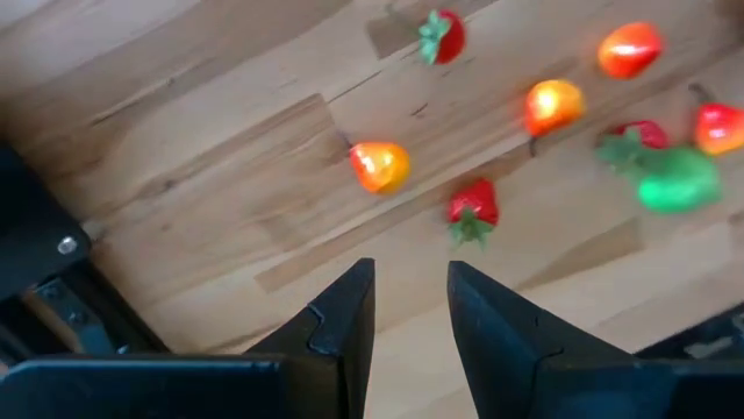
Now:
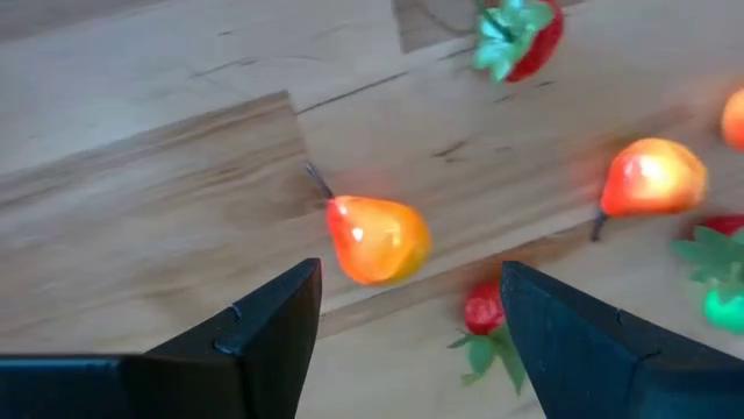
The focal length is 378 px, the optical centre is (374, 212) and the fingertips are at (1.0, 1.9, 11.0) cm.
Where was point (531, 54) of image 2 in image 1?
[446, 47]
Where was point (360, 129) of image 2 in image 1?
[363, 106]
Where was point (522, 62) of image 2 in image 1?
[440, 52]
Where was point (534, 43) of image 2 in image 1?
[442, 41]
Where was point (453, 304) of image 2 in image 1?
[443, 210]
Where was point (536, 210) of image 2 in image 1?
[485, 140]
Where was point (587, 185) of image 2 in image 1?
[516, 119]
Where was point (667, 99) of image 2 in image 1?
[556, 54]
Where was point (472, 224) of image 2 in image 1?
[444, 154]
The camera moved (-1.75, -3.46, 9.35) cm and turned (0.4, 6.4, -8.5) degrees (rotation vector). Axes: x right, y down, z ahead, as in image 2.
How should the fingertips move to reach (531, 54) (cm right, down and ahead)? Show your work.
Same point in image 1: (446, 47)
Lens distortion: small
Corrected for the turn = (446, 47) rotated by (-0.4, -6.4, 8.5) degrees = (426, 62)
Shift in x = 426 − 531 = -105 px
Pixels from centre = 426 − 374 = 52 px
Depth = (focal length × move right − pixels from centre × move ahead) ÷ shift = (378 × (-1.75) − 52 × 9.35) ÷ (-105) = (-661.5 − 486.2) ÷ (-105) = -1147.7 ÷ (-105) = 10.9 cm
Right of the camera = (x − centre x) × depth ÷ focal length = (531 − 374) × 10.9 ÷ 378 = 4.5 cm
Down from the camera = (y − centre y) × depth ÷ focal length = (54 − 212) × 10.9 ÷ 378 = -4.6 cm
From the fingertips = (right, down, depth) − fingertips = (4.5, -4.6, 10.9) − (1.0, 1.9, 11.0) = (3.5, -6.5, -0.1) cm
Between the fingers? no
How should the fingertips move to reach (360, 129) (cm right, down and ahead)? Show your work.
Same point in image 1: (363, 106)
Lens distortion: small
Corrected for the turn = (363, 106) rotated by (-0.4, -6.4, 8.5) degrees = (336, 104)
Shift in y = 104 − 129 = -25 px
Pixels from centre = 104 − 212 = -108 px
Depth = (focal length × move down − pixels from centre × move ahead) ÷ shift = (378 × (-3.46) − (-108) × 9.35) ÷ (-25) = (-1307.88 − (-1009.8)) ÷ (-25) = -298.08 ÷ (-25) = 11.9 cm
Right of the camera = (x − centre x) × depth ÷ focal length = (360 − 374) × 11.9 ÷ 378 = -0.4 cm
Down from the camera = (y − centre y) × depth ÷ focal length = (129 − 212) × 11.9 ÷ 378 = -2.6 cm
From the fingertips = (right, down, depth) − fingertips = (-0.4, -2.6, 11.9) − (1.0, 1.9, 11.0) = (-1.4, -4.5, 0.9) cm
Between the fingers? no
